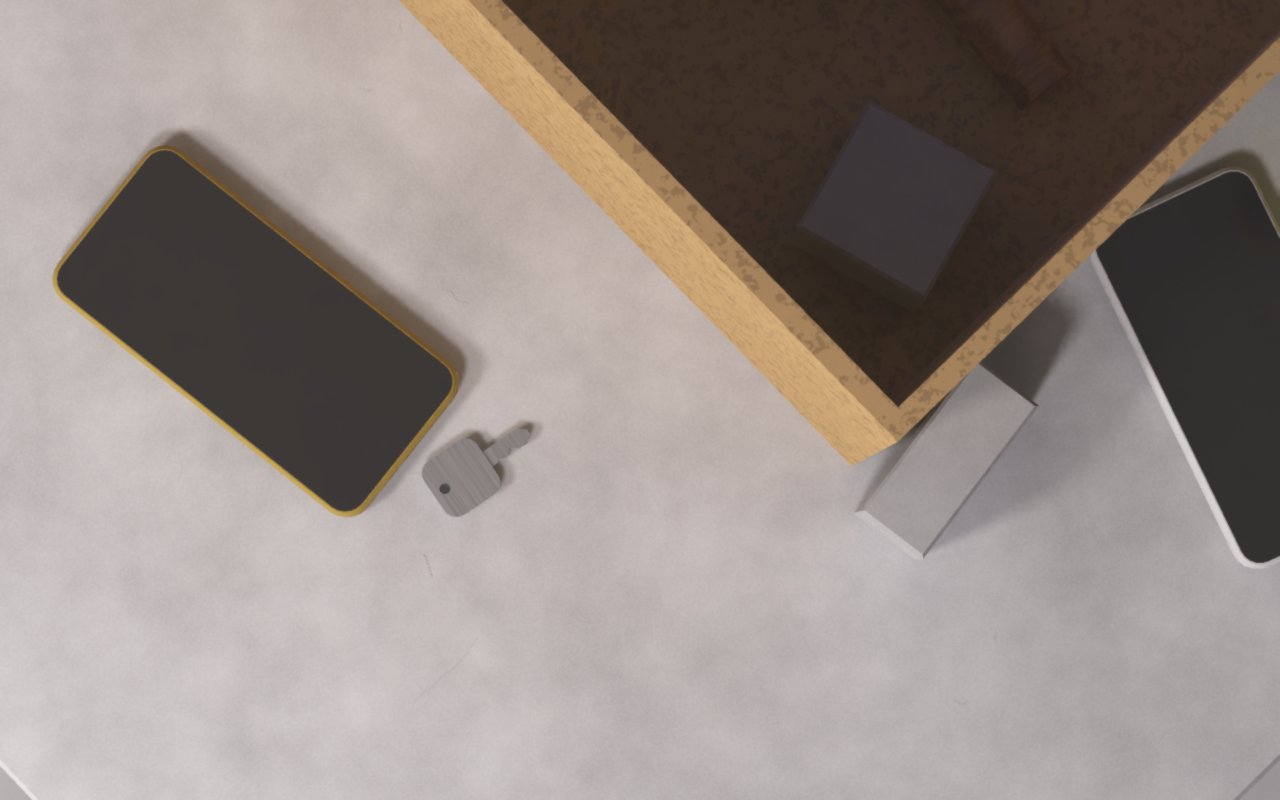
Compute the depth of the point at (110, 358) in camera coordinates. (in cm) Just the number. 112.0
Report the depth value at the key at pixel (469, 472). (in cm) Just the number. 111.2
how far between the block at pixel (946, 460) and the phone at pixel (1210, 341)
(in cm) Just the number. 11.5
